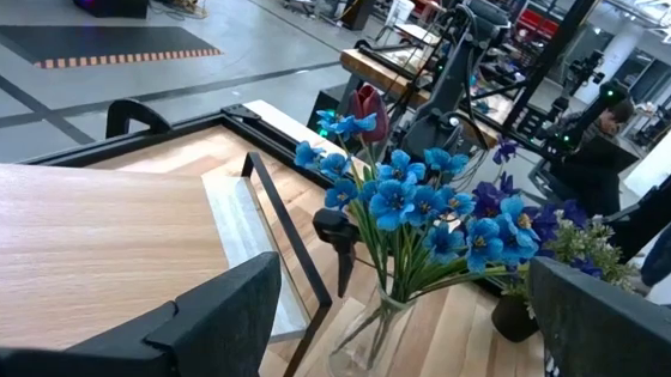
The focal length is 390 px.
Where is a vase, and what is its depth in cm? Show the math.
Location: (514, 324)
Opposite edges: (499, 297), (524, 339)
Apparent span = sqrt((524 - 499)^2 + (339 - 297)^2) = 49 px
Real span ≈ 7.6 cm
Distance from the camera = focal length * real span / apparent span = 390 * 7.6 / 49 = 60.5 cm
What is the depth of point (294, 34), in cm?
457.9
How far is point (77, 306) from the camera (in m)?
0.244
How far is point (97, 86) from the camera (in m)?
2.144
